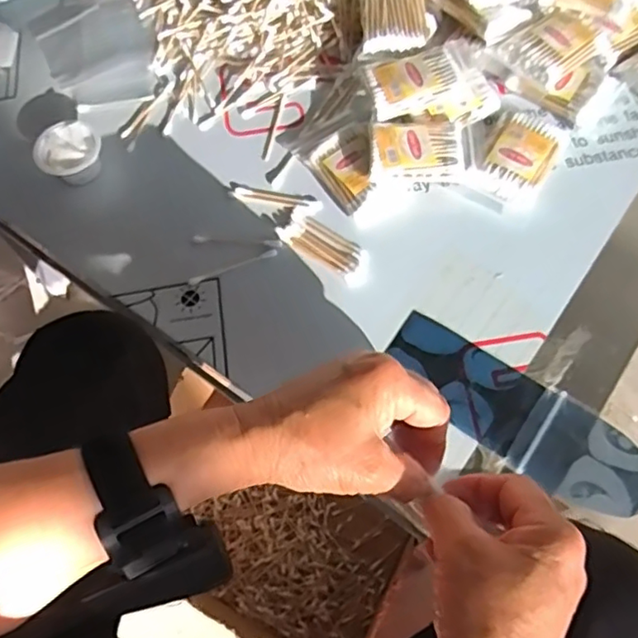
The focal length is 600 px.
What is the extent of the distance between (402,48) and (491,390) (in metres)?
0.30

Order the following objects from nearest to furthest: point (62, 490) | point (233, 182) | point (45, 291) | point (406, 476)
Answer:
point (62, 490)
point (406, 476)
point (233, 182)
point (45, 291)

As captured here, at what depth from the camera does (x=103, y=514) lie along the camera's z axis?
0.863 ft

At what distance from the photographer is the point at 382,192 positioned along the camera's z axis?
1.572 ft

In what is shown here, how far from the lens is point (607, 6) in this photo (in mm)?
513

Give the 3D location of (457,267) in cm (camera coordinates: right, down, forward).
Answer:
(10.7, -4.0, 46.8)

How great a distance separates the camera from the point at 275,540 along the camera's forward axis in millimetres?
794

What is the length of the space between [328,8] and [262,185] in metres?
0.19

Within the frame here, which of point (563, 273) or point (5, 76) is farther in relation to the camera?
point (5, 76)

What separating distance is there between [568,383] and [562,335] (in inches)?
1.45

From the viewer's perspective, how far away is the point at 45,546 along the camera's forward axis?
10.12 inches

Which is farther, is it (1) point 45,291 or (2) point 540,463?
(1) point 45,291

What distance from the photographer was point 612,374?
1.397 feet

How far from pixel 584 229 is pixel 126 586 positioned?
405 millimetres

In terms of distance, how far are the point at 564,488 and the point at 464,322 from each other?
5.18 inches

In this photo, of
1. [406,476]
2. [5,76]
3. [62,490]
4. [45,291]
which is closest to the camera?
[62,490]

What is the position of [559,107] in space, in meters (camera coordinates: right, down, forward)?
(0.202, -0.177, 0.506)

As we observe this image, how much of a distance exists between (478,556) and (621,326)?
25.0 centimetres

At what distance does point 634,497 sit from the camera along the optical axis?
392mm

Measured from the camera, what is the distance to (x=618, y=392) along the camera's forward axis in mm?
870

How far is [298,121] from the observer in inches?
20.94

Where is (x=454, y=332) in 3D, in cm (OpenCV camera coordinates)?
(10.0, 1.0, 44.8)

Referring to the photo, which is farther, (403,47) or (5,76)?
(5,76)
